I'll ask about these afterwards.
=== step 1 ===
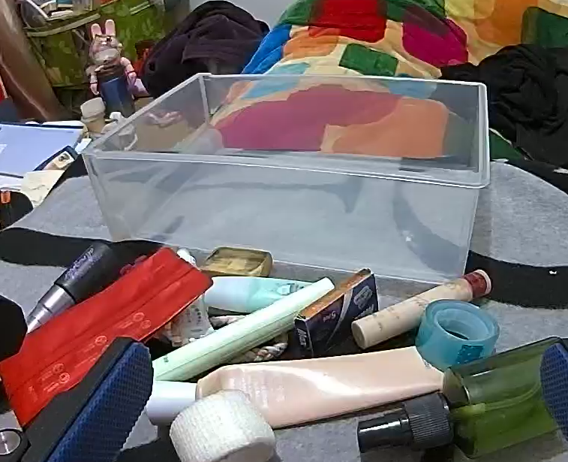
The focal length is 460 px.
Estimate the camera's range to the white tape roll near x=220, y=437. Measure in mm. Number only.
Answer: 155
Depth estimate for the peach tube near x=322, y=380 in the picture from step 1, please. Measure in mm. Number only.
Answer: 202
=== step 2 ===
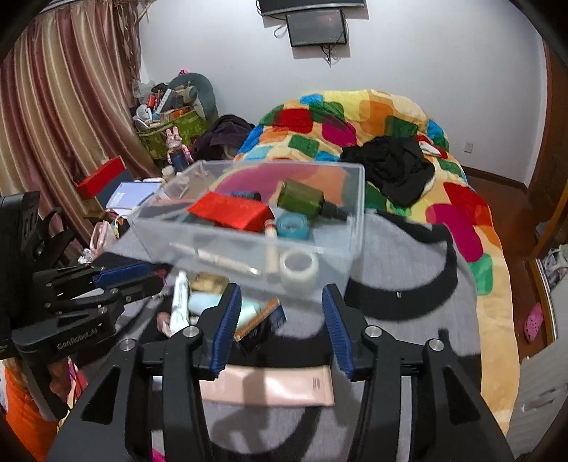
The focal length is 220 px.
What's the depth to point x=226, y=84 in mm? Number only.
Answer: 1496
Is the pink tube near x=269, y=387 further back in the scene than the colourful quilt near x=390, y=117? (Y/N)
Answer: N
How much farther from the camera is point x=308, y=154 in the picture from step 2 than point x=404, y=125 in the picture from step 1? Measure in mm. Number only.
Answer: 318
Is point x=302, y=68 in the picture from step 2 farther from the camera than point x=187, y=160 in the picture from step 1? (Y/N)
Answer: Y
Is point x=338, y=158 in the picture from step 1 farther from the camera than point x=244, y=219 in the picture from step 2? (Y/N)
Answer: Y
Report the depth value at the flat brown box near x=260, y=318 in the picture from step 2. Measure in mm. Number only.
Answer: 162
